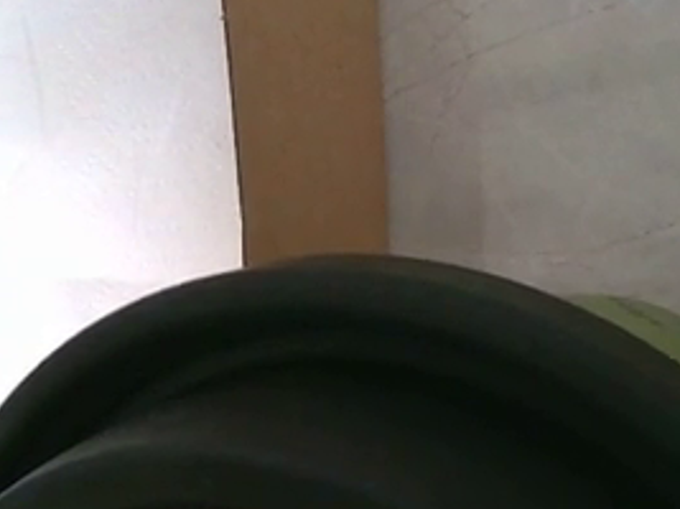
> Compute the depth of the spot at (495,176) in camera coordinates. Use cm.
18cm
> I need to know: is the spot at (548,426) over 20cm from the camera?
No
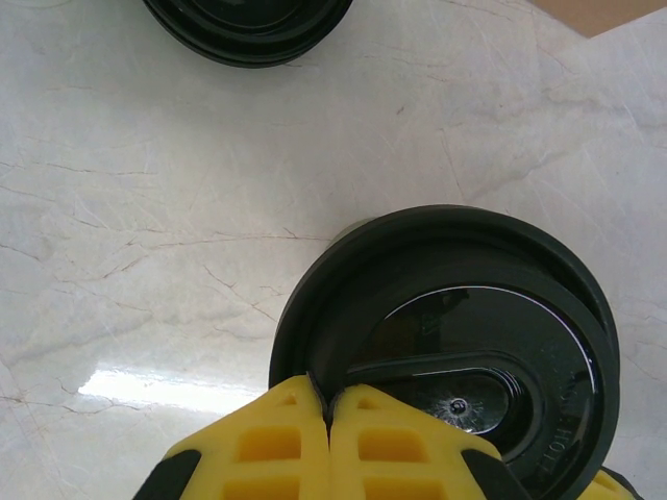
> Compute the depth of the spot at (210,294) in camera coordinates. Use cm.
20cm
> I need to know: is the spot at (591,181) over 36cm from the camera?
No
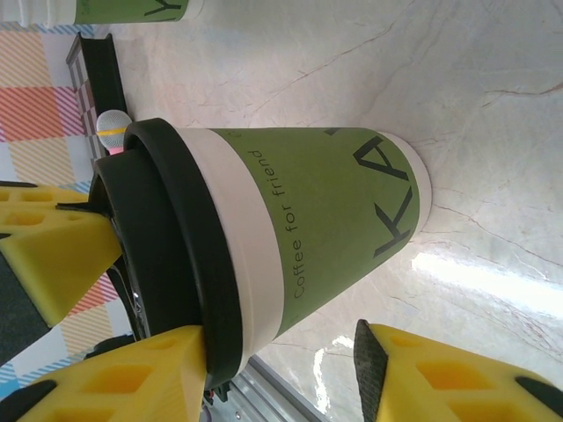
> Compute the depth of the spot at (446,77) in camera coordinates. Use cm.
14cm
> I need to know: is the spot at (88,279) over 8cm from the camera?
Yes
